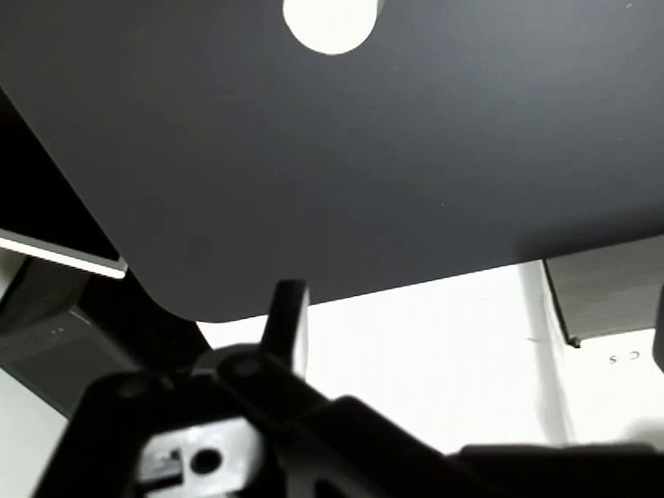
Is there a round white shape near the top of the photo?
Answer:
Yes
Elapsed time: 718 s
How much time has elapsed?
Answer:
718 seconds
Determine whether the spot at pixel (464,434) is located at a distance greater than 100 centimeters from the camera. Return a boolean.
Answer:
False
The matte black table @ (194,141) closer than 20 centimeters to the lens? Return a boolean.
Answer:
False
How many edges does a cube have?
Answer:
A cube has 12 edges.
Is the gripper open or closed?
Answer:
It looks open
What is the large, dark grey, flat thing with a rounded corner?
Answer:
A tabletop or flat panel
